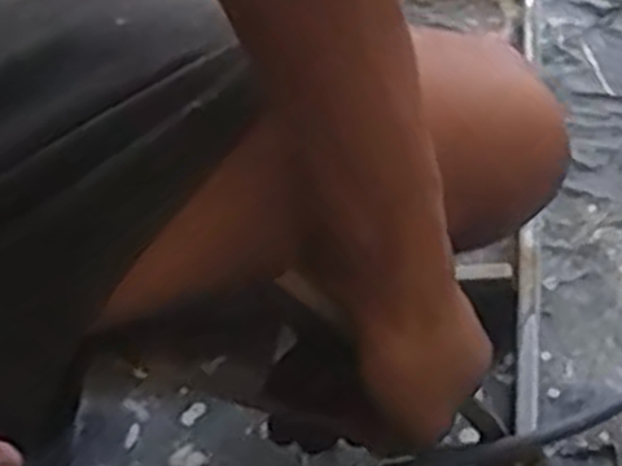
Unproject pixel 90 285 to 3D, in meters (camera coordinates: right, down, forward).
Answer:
(-0.092, 0.022, 0.483)

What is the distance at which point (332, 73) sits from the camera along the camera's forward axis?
0.384 m

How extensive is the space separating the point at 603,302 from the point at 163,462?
0.278 metres

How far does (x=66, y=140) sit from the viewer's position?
466mm

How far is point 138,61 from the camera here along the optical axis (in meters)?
0.468

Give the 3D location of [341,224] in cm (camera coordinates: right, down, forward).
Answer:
(1.4, -0.4, 42.3)

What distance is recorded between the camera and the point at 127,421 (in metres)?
0.653

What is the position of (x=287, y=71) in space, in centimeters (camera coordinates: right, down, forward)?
(-0.8, -6.2, 39.5)

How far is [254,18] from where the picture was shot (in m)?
0.389

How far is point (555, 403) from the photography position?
0.595 meters

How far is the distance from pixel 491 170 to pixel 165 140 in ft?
0.544

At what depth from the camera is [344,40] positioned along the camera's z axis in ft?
1.239

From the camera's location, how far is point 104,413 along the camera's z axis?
26.01 inches

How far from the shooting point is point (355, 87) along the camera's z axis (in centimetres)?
38.5
